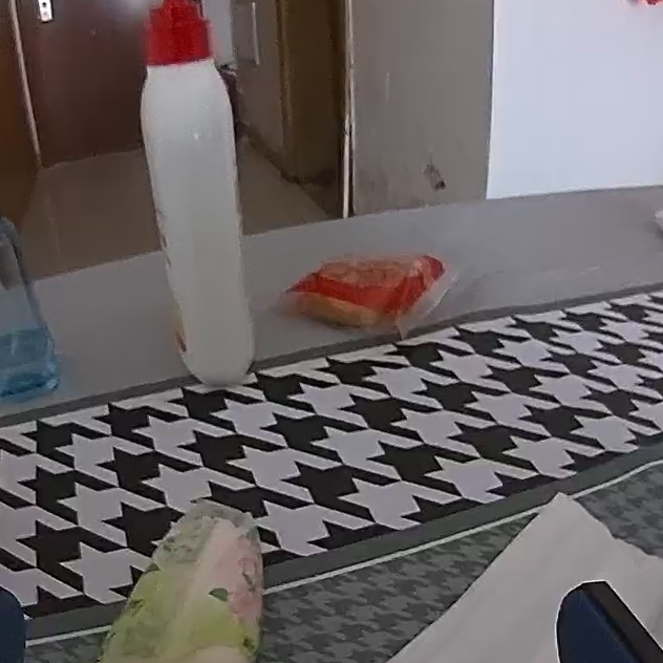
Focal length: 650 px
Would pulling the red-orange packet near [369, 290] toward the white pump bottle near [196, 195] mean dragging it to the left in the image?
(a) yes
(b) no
a
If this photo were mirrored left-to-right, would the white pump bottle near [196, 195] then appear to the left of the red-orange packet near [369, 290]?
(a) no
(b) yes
a
